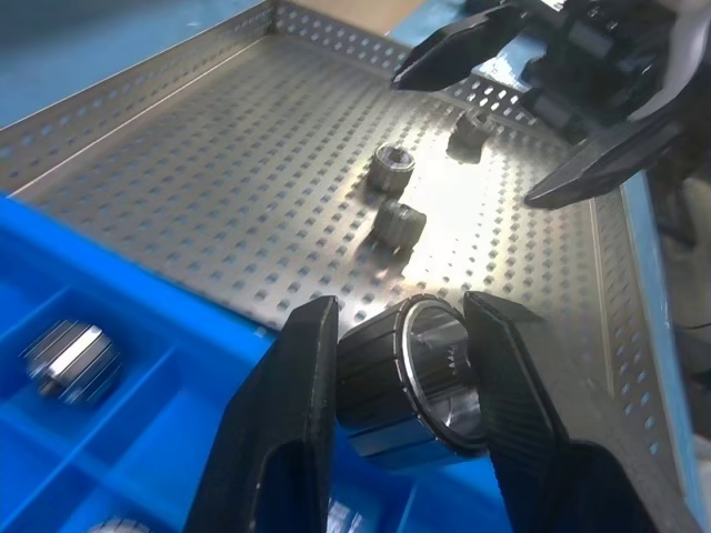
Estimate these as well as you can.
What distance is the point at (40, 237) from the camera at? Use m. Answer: ~0.179 m
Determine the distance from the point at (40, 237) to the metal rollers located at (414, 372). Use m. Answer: ~0.175 m
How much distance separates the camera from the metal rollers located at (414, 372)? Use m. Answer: ~0.083 m
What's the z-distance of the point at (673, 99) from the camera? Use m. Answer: ~0.155 m
